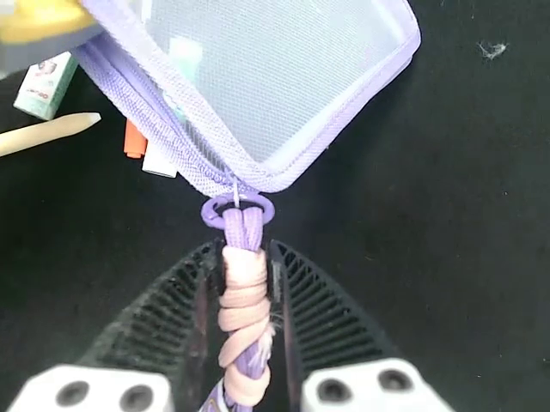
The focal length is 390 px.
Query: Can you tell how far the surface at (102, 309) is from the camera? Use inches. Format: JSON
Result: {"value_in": 9.2}
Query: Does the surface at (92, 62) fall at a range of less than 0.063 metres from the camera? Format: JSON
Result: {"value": false}
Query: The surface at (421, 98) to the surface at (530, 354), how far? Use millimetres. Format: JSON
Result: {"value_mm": 214}
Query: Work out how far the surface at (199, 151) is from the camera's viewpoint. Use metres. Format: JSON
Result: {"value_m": 0.168}
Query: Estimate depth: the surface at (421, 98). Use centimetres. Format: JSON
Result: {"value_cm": 28.2}
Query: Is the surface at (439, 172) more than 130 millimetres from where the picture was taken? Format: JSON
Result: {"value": true}
